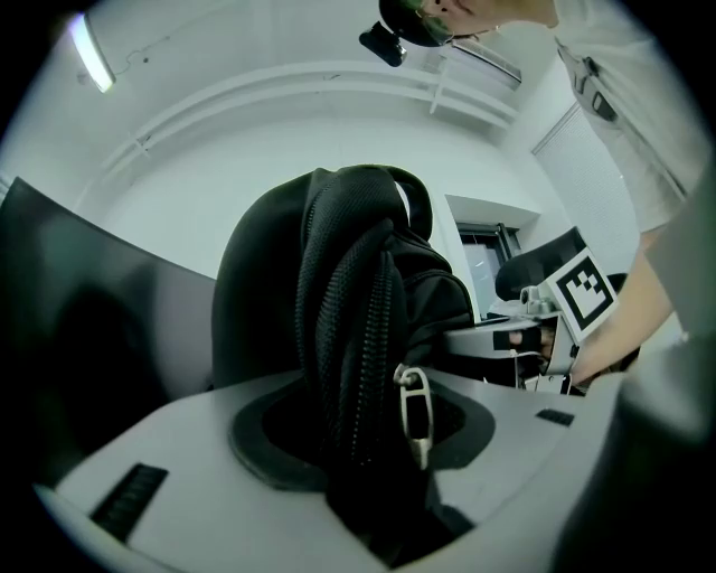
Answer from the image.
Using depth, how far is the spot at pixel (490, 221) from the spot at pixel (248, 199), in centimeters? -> roughly 177.3 cm
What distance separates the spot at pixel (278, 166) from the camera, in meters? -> Looks like 0.925 m.
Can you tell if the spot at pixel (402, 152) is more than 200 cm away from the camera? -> no
